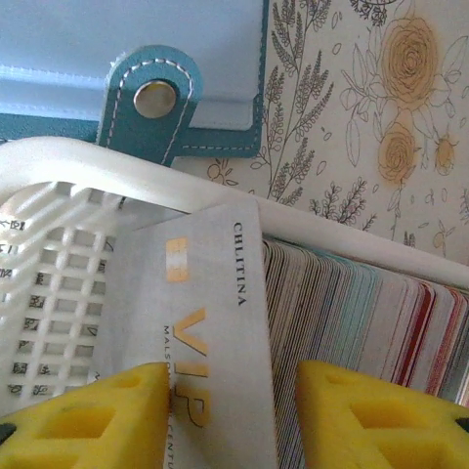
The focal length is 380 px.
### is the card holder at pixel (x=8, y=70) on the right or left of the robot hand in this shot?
left

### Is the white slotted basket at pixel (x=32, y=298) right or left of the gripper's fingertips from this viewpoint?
left

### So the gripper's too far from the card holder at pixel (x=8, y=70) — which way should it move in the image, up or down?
up

